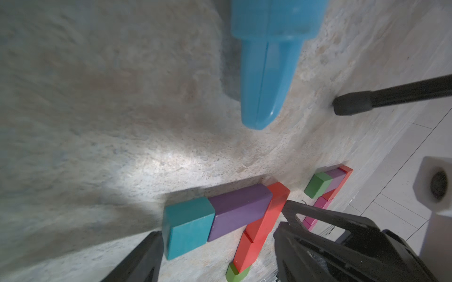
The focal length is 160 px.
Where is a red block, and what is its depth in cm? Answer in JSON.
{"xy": [258, 229], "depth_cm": 15.7}
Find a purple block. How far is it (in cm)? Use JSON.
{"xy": [240, 206], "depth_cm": 11.4}
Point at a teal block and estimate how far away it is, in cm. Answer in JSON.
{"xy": [189, 216], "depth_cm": 9.2}
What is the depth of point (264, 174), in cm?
14.0
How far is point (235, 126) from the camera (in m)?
0.094
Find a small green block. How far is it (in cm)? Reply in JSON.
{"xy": [320, 180], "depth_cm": 20.7}
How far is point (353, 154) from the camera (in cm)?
27.6
